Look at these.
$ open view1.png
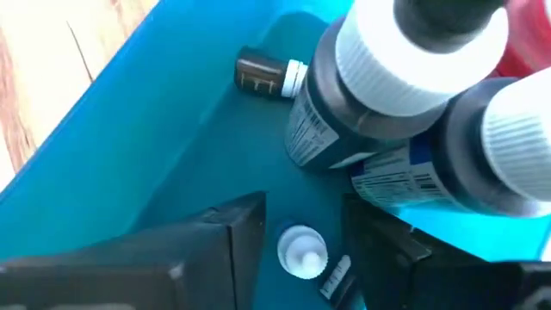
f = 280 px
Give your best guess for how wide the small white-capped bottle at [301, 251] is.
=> 1.9 centimetres
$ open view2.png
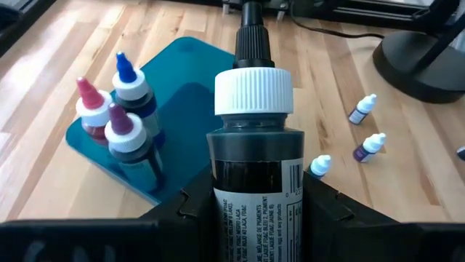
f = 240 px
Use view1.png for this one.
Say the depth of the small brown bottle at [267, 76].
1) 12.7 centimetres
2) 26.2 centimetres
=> 1
